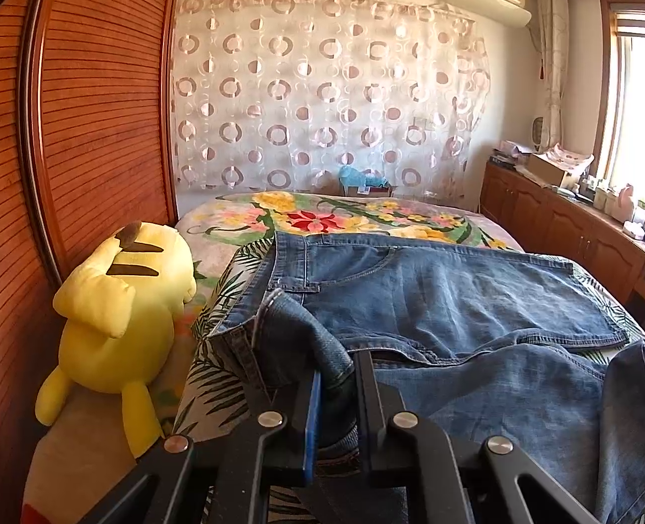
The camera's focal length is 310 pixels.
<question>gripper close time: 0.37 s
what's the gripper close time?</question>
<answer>0.37 s</answer>
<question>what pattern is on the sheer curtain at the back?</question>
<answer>It has rings and dots in brownish tones, arranged in vertical strings.</answer>
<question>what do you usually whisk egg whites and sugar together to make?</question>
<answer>Meringue</answer>
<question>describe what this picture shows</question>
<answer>A black two-fingered gripper is over a pair of jeans on a bed, with a plush toy on the left and a curtain and cabinets behind.</answer>
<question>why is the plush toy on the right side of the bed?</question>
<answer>It isn't; the plush toy is on the left side, next to the wooden panel.</answer>
<question>does the yellow plush toy seen at [116, 310] sit further than 30 centimeters away from the lens</question>
<answer>Yes.</answer>
<question>depth from camera for point [510, 354]
[centimetres]</question>
<answer>20.4 centimeters.</answer>
<question>How far off is point [368, 305] from whoever took this picture? [centimetres]</question>
<answer>31.8 centimeters.</answer>
<question>Depth check: is the jeans seen at [445, 300] in front of the bed seen at [227, 379] from the camera's point of view?</question>
<answer>No.</answer>
